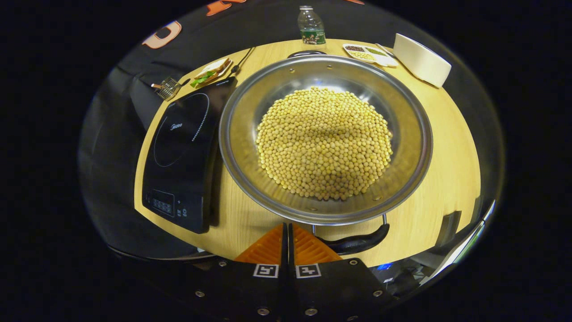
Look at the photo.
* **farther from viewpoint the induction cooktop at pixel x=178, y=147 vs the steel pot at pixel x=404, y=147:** The induction cooktop.
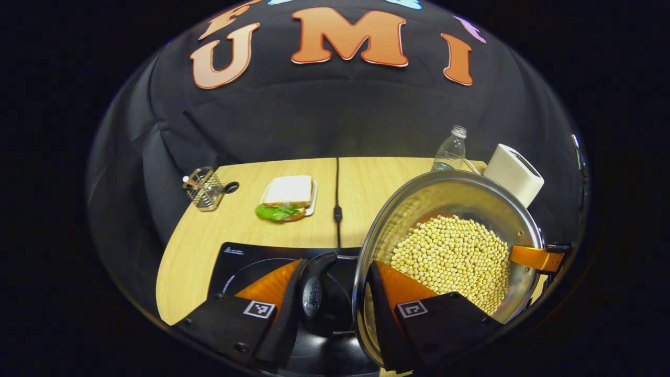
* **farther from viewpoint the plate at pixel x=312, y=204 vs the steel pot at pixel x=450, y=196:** The plate.
